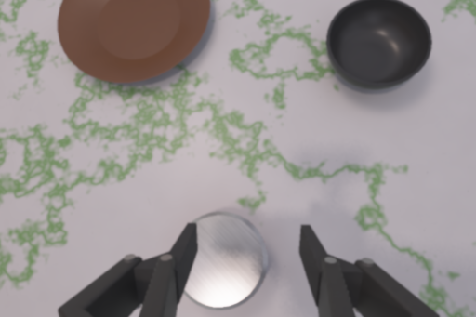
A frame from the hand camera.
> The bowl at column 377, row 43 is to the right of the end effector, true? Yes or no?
Yes
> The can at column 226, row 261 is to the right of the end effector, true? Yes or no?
No
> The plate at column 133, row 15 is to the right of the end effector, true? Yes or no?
No
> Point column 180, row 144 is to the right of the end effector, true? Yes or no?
No
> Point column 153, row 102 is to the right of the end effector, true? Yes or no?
No
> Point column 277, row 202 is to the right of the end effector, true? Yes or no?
Yes
